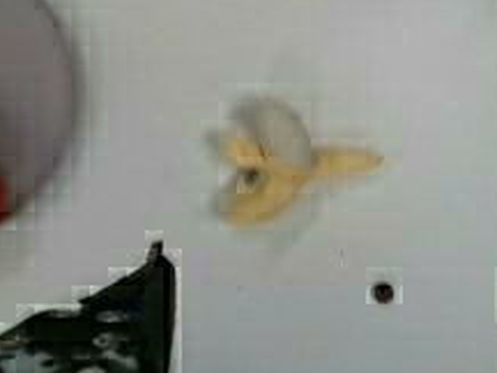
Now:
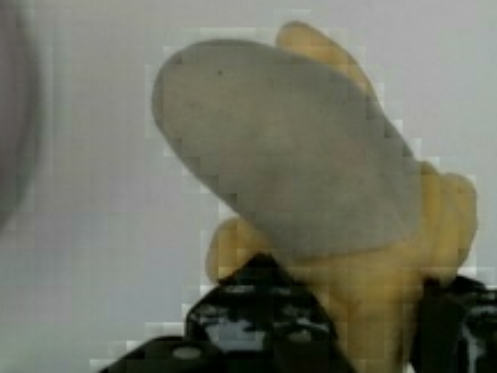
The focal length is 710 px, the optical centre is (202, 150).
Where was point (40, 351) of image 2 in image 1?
[74, 293]
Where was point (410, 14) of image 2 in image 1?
[344, 51]
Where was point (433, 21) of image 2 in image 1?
[360, 56]
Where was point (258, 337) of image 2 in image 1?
on the gripper
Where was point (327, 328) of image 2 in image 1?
on the gripper
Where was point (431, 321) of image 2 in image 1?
on the gripper
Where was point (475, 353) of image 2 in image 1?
on the gripper
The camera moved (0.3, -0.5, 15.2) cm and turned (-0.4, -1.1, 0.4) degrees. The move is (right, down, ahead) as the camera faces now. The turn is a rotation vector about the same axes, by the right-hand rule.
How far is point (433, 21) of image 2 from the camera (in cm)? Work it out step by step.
Same point in image 1: (360, 56)
Lens distortion: small
Without the rotation = (360, 56) rotated by (0.4, 1.1, -0.4) degrees = (374, 49)
Parallax in x = 374 - 433 = -59 px
Pixels from centre = 374 - 202 = 172 px
Depth = (focal length * move right - pixels from centre * move ahead) / parallax = (710 * 0.3 - 172 * 15.2) / (-59) = (213 - 2614.4) / (-59) = -2401.4 / (-59) = 40.7 cm
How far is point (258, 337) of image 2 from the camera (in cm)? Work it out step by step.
Same point in image 1: it moves with the camera, so can't triangulate
Depth by eye: about 11.6 cm
